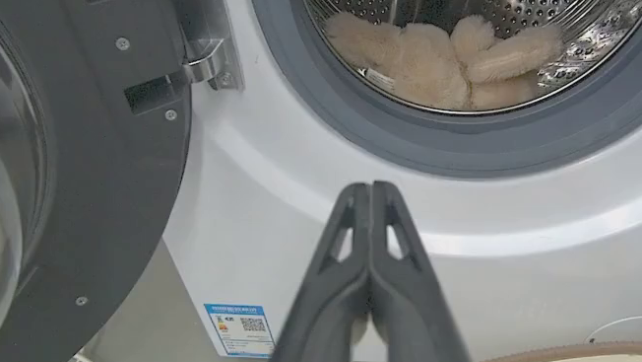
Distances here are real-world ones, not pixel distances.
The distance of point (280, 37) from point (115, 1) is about 11.4 cm.
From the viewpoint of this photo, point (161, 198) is 37.0 cm away.
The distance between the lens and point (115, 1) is 29.1 cm.
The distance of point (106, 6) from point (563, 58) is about 40.9 cm.
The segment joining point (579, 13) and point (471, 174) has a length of 40.7 cm.
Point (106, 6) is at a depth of 29.0 cm.
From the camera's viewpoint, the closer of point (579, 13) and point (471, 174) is point (471, 174).
